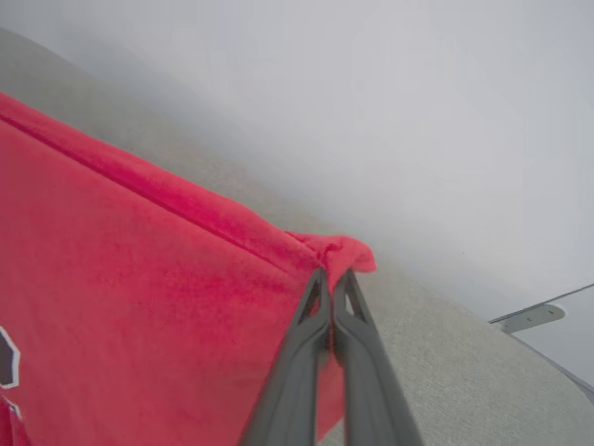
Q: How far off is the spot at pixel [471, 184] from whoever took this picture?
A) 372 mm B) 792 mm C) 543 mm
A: A)
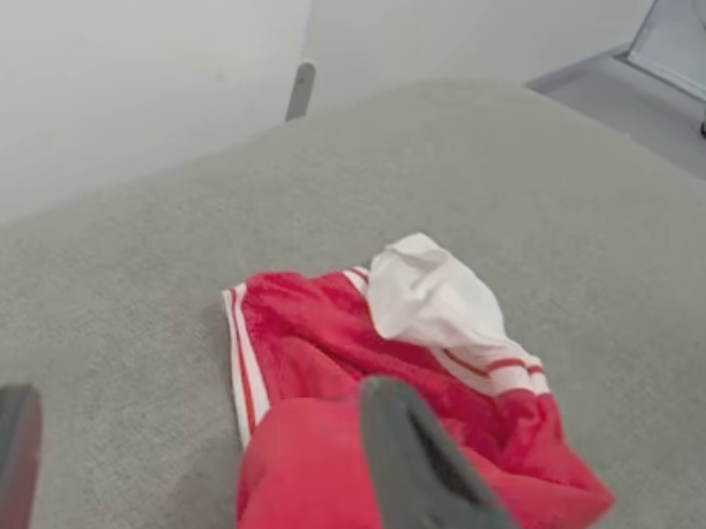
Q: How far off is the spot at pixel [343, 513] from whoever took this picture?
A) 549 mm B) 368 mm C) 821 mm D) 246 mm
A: D)
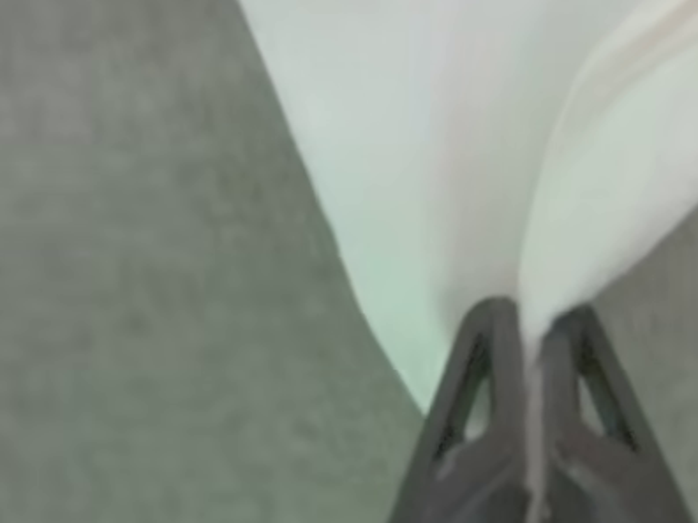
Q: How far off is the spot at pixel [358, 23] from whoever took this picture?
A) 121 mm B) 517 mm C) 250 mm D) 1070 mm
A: A)
